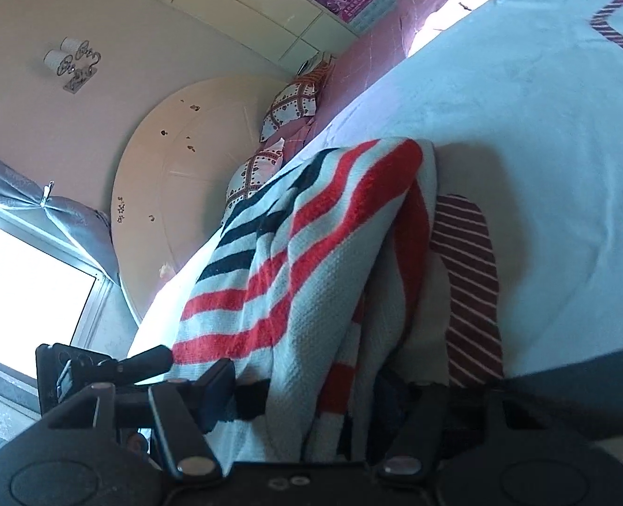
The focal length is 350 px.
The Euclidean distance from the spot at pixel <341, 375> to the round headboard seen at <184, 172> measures 1.6 m.
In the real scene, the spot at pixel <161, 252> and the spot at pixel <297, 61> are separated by 1.8 m, point to point.
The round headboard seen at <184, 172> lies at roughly 1.5 m from the camera.
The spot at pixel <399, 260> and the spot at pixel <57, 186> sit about 1.6 m from each other.
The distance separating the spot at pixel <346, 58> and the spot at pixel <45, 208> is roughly 1.6 m.
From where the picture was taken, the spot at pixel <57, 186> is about 1.2 m away.
